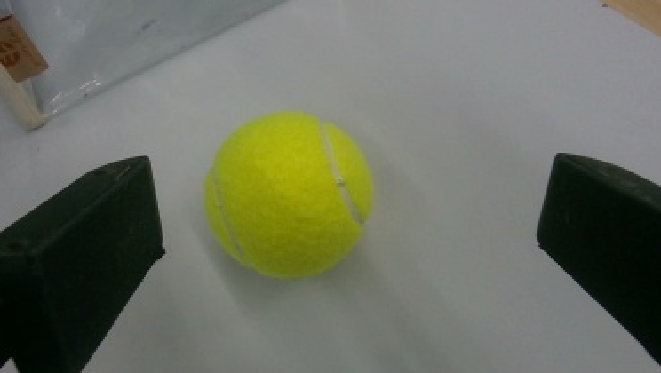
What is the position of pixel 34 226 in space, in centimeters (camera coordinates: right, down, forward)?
(-4.7, 0.6, 5.9)

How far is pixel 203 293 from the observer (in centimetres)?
17.5

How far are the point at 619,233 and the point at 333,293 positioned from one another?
0.402 feet

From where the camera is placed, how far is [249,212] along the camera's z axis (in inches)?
5.20

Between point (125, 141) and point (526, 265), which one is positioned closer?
point (526, 265)

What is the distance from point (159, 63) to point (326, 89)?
0.106 metres

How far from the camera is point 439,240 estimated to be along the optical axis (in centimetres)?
18.6

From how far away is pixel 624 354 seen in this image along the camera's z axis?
0.164 metres

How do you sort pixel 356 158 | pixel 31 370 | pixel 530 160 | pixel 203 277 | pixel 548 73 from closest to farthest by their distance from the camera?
pixel 31 370 < pixel 356 158 < pixel 203 277 < pixel 530 160 < pixel 548 73

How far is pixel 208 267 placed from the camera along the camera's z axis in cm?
18.0

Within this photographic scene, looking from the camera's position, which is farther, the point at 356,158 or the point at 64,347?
the point at 356,158

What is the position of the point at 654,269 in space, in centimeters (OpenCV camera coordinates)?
(5.4, 1.4, 6.6)

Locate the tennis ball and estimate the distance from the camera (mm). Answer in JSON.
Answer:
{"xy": [290, 194], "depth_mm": 130}

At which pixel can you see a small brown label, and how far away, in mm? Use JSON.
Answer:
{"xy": [9, 48], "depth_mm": 181}

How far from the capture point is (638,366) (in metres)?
0.163

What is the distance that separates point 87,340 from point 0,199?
18.4cm

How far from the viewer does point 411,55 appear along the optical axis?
0.238 m

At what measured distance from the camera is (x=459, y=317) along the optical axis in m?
0.171

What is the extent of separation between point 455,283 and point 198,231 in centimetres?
12.4

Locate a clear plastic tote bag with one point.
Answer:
[150,7]
